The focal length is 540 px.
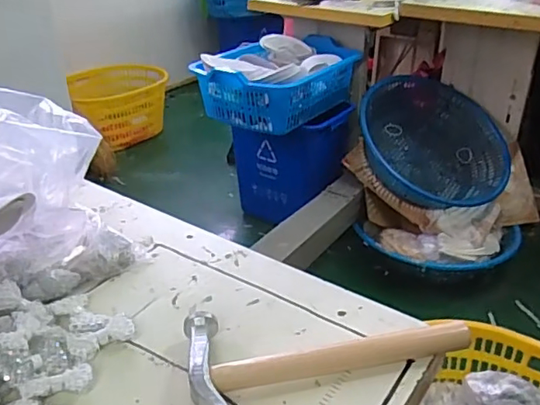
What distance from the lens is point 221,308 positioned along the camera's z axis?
0.518 meters

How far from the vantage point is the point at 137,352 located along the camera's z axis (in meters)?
0.470

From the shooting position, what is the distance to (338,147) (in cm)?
177.6

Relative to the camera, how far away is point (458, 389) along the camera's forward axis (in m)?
1.149

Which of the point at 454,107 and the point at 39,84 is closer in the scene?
the point at 454,107

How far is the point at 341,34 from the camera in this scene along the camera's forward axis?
1.804m

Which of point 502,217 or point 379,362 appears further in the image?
point 502,217

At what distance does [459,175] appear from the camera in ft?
5.943

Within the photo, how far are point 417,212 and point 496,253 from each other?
0.269 meters

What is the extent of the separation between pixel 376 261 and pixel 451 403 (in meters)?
0.677

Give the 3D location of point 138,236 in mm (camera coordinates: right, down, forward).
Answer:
(-152, 39, 624)

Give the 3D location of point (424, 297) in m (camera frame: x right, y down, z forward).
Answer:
(0.481, 0.297, 1.690)

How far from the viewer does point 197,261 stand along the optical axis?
58.2 centimetres

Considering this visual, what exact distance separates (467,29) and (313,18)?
0.502m

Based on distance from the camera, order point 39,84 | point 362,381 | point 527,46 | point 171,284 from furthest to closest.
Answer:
point 39,84 → point 527,46 → point 171,284 → point 362,381

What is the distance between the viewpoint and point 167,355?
0.468m

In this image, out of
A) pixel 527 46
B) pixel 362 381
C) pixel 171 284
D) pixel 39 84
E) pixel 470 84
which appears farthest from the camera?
pixel 39 84

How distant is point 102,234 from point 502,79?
1596 mm

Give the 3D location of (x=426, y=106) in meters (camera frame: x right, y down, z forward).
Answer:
(0.553, -0.339, 1.915)

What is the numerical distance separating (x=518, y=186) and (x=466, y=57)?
463 millimetres

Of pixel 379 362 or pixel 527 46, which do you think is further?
pixel 527 46

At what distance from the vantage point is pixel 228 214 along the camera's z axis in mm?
2077

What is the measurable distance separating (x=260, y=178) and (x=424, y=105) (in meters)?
0.638
